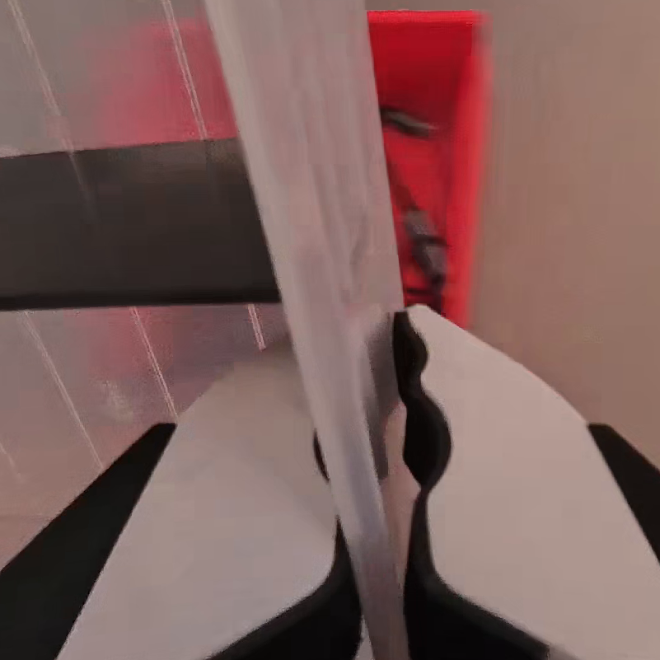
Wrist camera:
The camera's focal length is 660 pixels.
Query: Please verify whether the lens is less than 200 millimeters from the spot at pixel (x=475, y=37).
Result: no
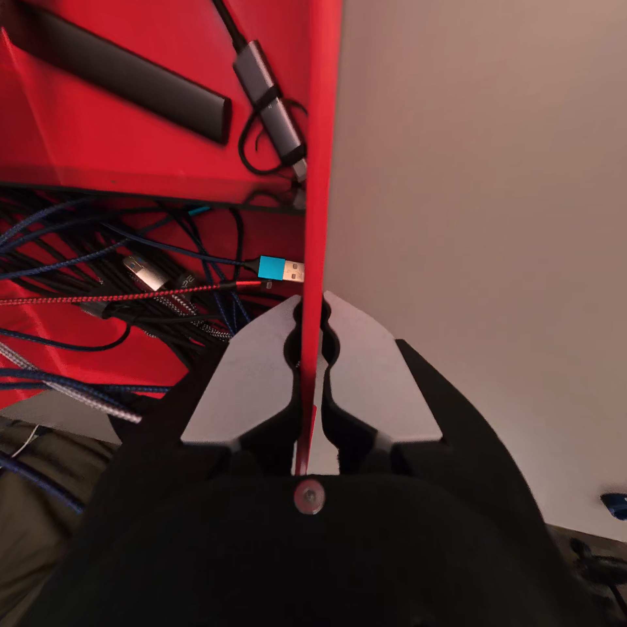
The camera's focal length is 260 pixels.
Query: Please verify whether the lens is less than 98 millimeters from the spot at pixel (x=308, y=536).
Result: yes
